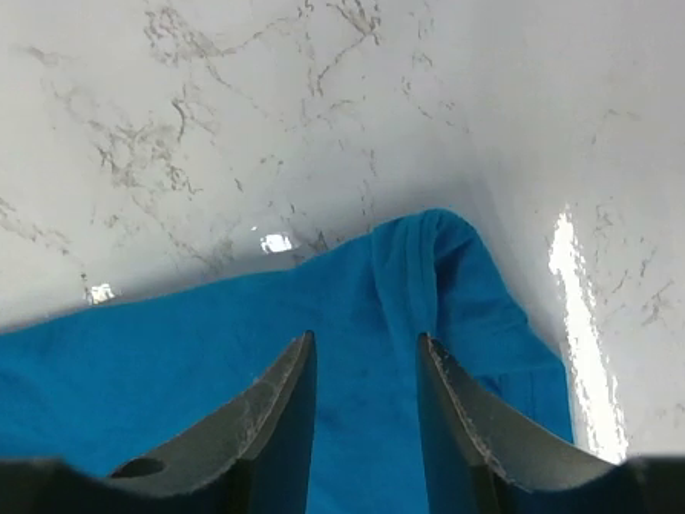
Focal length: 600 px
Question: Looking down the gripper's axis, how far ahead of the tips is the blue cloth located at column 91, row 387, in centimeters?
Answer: 4.0

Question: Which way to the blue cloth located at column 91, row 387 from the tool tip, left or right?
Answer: left

